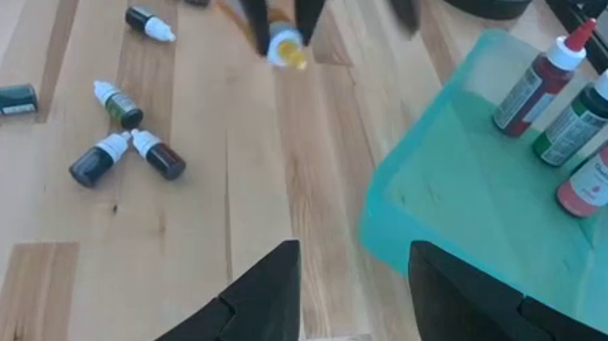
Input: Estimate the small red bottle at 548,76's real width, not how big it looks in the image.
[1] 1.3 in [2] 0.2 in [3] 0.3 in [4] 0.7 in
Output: 1
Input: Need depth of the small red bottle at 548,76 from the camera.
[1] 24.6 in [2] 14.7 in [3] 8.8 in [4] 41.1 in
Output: 2
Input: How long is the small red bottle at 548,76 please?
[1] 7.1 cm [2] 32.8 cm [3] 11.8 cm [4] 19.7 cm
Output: 3
